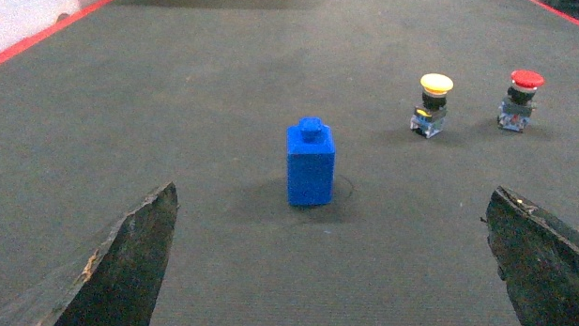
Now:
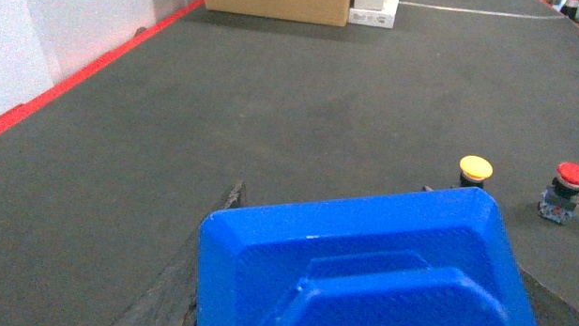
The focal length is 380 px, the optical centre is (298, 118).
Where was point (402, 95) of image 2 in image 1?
[351, 47]
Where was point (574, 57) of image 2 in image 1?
[503, 6]
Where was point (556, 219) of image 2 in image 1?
[515, 128]
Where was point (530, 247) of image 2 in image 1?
[498, 154]
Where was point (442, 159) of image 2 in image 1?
[400, 93]
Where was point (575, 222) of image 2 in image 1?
[532, 128]
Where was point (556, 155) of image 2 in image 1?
[504, 80]
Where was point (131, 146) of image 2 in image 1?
[64, 118]
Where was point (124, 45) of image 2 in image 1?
[44, 30]
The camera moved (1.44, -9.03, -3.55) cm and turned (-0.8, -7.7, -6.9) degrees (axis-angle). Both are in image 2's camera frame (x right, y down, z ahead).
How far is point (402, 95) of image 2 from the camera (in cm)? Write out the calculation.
Match in image 1: (351, 47)
Lens distortion: small
Corrected for the turn = (351, 47) rotated by (0.8, 7.7, 6.9) degrees = (413, 50)
Parallax in y = 50 - 95 = -45 px
Pixels from centre = 50 - 118 = -68 px
Depth = (focal length × move down - pixels from centre × move ahead) / parallax = (380 × (-9.03) - (-68) × (-3.55)) / (-45) = (-3431.4 - 241.4) / (-45) = -3672.8 / (-45) = 81.6 cm
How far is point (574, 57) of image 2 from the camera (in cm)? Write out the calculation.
Match in image 1: (503, 6)
Lens distortion: small
Corrected for the turn = (503, 6) rotated by (0.8, 7.7, 6.9) degrees = (590, 21)
Parallax in y = 21 - 57 = -36 px
Pixels from centre = 21 - 118 = -97 px
Depth = (focal length × move down - pixels from centre × move ahead) / parallax = (380 × (-9.03) - (-97) × (-3.55)) / (-36) = (-3431.4 - 344.35) / (-36) = -3775.75 / (-36) = 104.9 cm
